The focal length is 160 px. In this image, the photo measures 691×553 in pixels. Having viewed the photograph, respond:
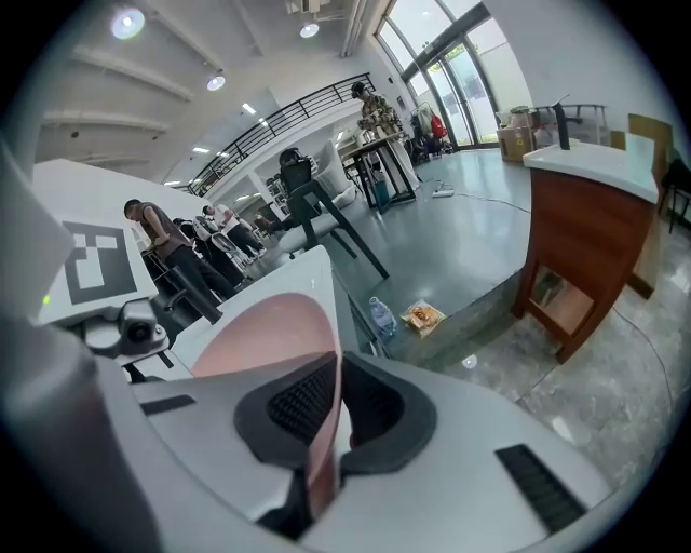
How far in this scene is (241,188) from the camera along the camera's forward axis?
464.2 cm

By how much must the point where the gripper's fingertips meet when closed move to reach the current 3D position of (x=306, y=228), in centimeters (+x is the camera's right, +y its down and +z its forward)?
(-15.4, -23.2, 55.1)

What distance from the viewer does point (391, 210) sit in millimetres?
1772

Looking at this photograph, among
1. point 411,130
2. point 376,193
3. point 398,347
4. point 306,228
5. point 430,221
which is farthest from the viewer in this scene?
point 411,130

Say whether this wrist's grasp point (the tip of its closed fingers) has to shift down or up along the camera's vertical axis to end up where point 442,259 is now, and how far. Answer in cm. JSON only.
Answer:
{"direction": "up", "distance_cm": 11.7}

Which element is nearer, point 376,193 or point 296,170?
point 296,170

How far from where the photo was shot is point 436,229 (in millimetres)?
1067

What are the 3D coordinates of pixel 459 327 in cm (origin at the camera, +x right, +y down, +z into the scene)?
(43.5, 21.5, 52.4)

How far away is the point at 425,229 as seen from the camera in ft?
3.71

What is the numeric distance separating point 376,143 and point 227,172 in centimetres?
521.3

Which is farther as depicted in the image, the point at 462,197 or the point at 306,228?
the point at 462,197

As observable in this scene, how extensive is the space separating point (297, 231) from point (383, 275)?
55.4 centimetres

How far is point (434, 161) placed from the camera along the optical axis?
3.16 metres

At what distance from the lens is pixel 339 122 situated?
430.8 centimetres

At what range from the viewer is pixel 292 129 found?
394.5cm

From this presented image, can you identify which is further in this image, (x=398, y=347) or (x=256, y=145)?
(x=256, y=145)

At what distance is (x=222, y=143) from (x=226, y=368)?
6780 mm

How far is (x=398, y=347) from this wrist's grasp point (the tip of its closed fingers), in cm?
56.9

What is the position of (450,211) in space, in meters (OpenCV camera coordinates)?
(0.885, -0.501, 1.172)

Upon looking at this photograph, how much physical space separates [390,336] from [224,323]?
0.58 meters

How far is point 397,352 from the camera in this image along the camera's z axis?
22.17 inches

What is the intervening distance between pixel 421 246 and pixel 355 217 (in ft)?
4.45

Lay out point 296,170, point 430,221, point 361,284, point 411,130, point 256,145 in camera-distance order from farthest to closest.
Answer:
1. point 256,145
2. point 411,130
3. point 296,170
4. point 430,221
5. point 361,284

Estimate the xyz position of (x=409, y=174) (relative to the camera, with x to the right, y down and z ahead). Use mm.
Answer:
(756, -1125, 1654)

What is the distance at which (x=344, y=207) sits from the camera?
10.107 ft

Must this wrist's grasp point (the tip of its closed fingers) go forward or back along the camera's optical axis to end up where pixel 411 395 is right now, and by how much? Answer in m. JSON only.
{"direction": "back", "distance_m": 0.050}

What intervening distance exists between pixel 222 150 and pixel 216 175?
0.92 meters
